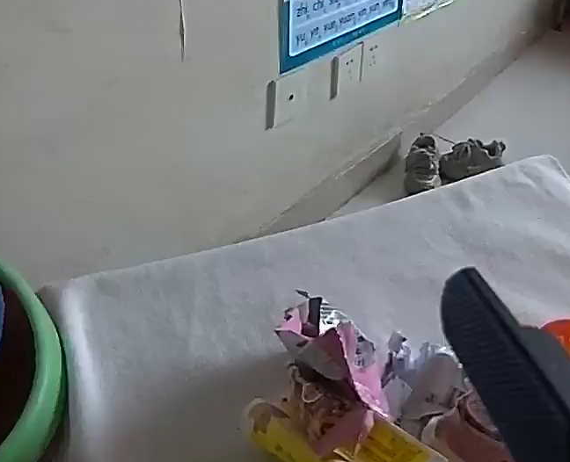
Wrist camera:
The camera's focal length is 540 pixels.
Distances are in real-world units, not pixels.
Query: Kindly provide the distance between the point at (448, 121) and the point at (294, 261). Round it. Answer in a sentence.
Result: The 3D distance between the point at (448, 121) and the point at (294, 261) comes to 1.18 m.
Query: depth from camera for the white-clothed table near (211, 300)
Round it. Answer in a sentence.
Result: In camera coordinates, the white-clothed table near (211, 300) has a depth of 0.41 m.
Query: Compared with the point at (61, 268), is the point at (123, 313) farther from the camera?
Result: no
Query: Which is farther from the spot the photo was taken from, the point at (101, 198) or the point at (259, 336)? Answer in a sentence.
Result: Checking the point at (101, 198) against the point at (259, 336), the farther from the camera turns out to be the point at (101, 198).
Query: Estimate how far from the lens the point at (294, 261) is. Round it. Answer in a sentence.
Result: The point at (294, 261) appears at a camera distance of 0.45 m.
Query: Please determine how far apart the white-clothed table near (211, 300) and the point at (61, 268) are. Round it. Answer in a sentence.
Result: distance from the white-clothed table near (211, 300) to the point at (61, 268) is roughly 0.36 m
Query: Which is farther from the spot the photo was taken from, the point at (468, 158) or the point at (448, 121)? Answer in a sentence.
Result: Between the point at (468, 158) and the point at (448, 121), the one lying at greater depth is the point at (448, 121).
